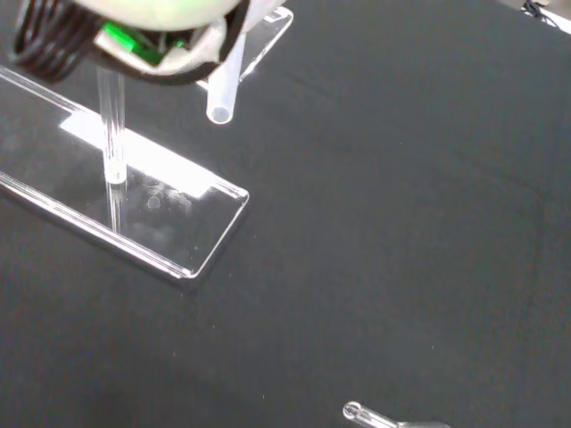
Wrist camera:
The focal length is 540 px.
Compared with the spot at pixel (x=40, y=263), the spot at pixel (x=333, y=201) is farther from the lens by 0.096 metres.
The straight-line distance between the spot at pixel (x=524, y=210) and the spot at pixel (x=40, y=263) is 0.432 metres.
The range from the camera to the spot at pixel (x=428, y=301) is 0.447 metres.
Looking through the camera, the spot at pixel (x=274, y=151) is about 0.505 metres away.
